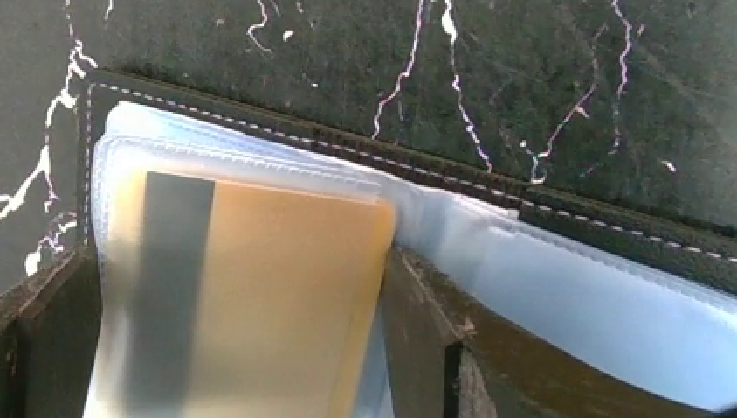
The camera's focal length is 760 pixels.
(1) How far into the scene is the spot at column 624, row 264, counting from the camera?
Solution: I'd estimate 139 mm.
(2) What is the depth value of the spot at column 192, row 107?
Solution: Roughly 163 mm from the viewpoint.
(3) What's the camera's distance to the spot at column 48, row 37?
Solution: Roughly 174 mm.
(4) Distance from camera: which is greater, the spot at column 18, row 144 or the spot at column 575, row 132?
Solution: Farther: the spot at column 18, row 144
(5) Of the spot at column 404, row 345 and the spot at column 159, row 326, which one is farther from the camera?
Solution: I'd go with the spot at column 159, row 326.
